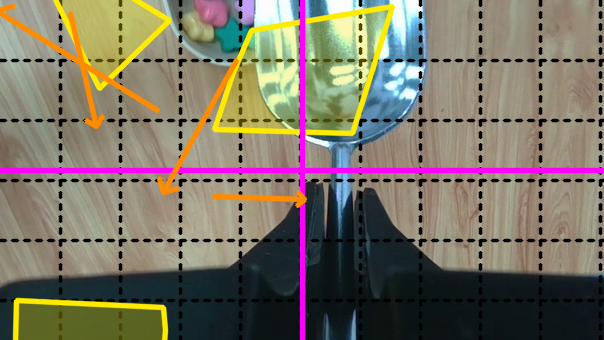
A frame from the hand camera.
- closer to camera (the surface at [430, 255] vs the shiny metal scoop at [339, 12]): The shiny metal scoop at [339, 12].
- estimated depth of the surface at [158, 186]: 361 mm.
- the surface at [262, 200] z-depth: 385 mm.
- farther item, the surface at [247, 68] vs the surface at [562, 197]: The surface at [562, 197].
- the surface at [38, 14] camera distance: 296 mm.
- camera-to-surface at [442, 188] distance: 421 mm.
